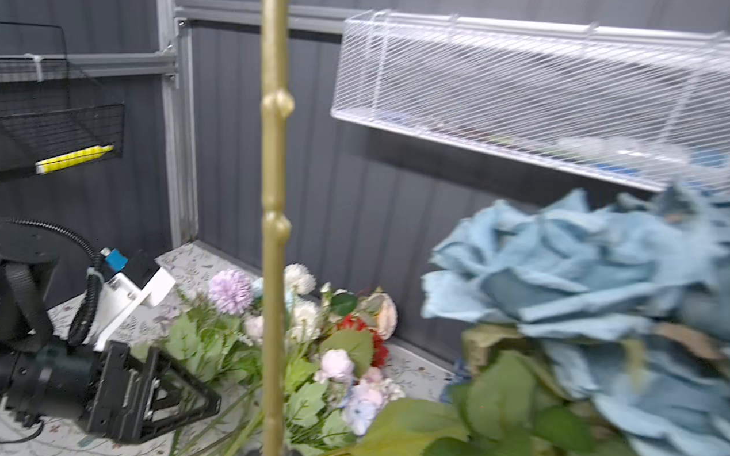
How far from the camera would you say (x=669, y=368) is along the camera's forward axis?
0.570 feet

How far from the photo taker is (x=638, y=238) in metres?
0.176

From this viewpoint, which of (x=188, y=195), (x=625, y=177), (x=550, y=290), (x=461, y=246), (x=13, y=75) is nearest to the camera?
(x=550, y=290)

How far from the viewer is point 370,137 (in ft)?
2.132

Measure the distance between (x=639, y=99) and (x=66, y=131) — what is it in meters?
0.746

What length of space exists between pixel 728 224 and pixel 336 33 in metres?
0.528

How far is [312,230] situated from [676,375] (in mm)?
624

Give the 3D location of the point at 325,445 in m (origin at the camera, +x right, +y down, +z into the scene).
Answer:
(-0.049, 0.241, 0.445)

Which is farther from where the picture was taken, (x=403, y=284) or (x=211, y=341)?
(x=403, y=284)

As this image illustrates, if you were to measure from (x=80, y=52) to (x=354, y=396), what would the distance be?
66.3 centimetres

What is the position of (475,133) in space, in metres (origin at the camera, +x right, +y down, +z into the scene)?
(0.116, -0.097, 0.481)

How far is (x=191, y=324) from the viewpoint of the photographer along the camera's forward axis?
484 mm

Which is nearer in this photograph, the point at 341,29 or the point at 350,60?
the point at 350,60

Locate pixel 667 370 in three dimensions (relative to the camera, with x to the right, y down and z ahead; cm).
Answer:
(11.0, 5.1, 17.4)

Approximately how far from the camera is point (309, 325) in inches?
23.70

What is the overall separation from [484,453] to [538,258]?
0.087m

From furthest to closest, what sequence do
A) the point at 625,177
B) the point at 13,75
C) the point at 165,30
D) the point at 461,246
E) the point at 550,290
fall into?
the point at 165,30, the point at 13,75, the point at 625,177, the point at 461,246, the point at 550,290

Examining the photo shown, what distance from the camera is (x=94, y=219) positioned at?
67.1cm

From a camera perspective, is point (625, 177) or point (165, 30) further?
point (165, 30)

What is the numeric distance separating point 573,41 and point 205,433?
58.9 cm

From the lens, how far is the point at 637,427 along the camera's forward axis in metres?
0.165

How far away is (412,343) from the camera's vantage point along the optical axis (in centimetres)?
73.4

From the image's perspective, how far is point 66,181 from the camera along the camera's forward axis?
0.604 metres
